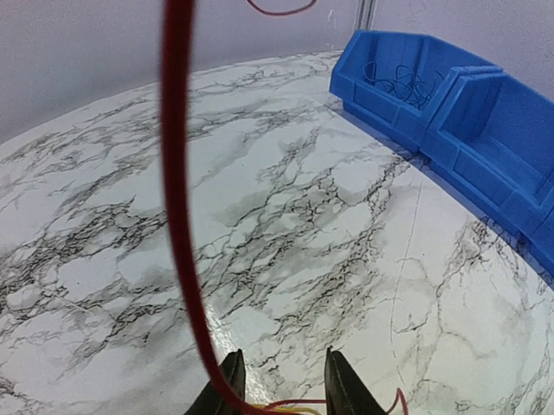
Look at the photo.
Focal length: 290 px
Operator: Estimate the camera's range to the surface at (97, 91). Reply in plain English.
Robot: The distance from the camera to the surface at (97, 91) is 40.2 centimeters.
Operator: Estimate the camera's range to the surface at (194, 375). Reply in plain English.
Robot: The distance from the camera to the surface at (194, 375) is 15.3 centimeters.
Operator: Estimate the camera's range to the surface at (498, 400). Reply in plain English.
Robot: The distance from the camera to the surface at (498, 400) is 13.9 centimeters.
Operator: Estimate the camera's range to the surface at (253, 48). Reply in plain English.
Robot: The distance from the camera to the surface at (253, 48) is 53.4 centimeters.
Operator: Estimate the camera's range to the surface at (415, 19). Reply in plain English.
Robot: The distance from the camera to the surface at (415, 19) is 52.6 centimeters.
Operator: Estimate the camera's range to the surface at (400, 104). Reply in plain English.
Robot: The distance from the camera to the surface at (400, 104) is 29.2 centimeters.
